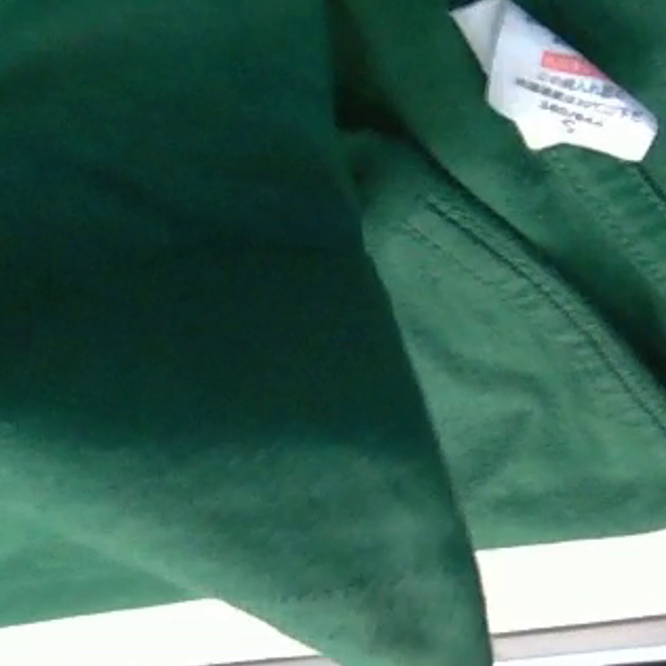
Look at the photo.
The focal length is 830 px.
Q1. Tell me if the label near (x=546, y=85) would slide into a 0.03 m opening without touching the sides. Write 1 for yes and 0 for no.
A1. 1

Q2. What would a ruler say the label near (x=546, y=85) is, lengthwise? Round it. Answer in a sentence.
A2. The longest visible dimension of the label near (x=546, y=85) is 0.03 m.

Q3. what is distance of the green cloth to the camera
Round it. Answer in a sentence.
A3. From the look of it, the green cloth is 0.14 m from the camera.

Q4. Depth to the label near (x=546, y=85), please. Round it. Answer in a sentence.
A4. In camera coordinates, the label near (x=546, y=85) has a depth of 0.12 m.

